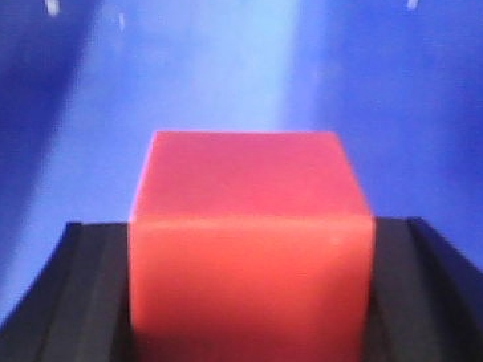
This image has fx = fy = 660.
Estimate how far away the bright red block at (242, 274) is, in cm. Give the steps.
True size ≈ 3.4 cm
Edges: (130, 274), (369, 274)
Size in pixels = 369 - 130 = 239 px
Distance from the camera = focal length · true size / size in pixels = 660 · 3.4 / 239 = 9.4 cm
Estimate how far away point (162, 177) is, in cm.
10.3
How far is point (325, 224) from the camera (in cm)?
9.1
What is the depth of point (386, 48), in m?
0.355
